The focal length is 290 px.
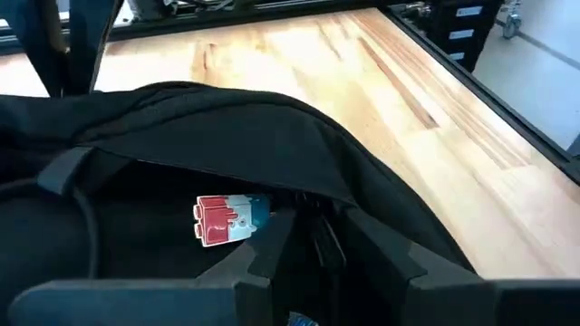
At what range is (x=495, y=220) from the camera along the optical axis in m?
0.169

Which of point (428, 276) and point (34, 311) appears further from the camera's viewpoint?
point (428, 276)

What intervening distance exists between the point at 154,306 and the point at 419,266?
0.051 metres

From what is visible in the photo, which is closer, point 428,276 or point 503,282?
point 503,282

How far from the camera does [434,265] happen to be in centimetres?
6.2

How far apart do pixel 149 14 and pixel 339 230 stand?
1.251 feet

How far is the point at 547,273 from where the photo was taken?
14.9 centimetres

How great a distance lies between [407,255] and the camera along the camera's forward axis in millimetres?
67

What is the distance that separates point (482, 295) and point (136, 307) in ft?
0.148

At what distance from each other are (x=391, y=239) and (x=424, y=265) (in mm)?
14

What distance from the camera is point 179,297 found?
0.035 meters

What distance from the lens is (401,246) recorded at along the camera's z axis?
0.234ft

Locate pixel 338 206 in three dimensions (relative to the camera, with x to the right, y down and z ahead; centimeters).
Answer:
(1.5, 1.3, 9.7)

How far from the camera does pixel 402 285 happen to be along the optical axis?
0.061 meters

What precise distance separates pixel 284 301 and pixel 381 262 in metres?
0.027

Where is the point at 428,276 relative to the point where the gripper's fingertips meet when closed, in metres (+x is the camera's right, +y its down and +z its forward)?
(0.017, 0.003, -0.052)

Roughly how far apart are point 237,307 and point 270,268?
1.05 inches

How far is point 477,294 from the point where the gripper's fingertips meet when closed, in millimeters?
71

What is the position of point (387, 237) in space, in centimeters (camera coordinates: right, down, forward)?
(2.5, 1.9, 7.7)

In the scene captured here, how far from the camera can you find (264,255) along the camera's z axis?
0.220 feet

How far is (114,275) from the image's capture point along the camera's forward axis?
123 mm

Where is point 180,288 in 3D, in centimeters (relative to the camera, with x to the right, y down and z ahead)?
(-1.3, 1.5, 3.4)
